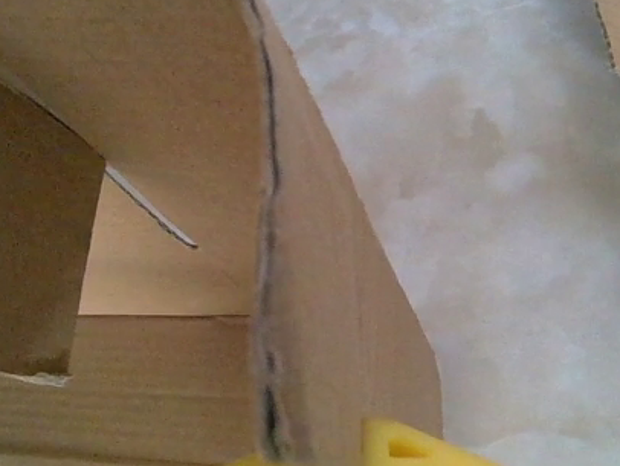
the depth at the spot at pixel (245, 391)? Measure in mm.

~191 millimeters.

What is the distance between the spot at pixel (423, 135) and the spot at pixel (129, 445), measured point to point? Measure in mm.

~144 millimeters.

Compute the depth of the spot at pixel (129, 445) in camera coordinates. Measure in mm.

~202 millimeters.

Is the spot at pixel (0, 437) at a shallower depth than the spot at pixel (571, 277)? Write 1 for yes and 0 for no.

0

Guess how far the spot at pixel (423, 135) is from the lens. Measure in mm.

~207 millimeters.

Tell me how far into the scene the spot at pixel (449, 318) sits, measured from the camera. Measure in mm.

~184 millimeters.

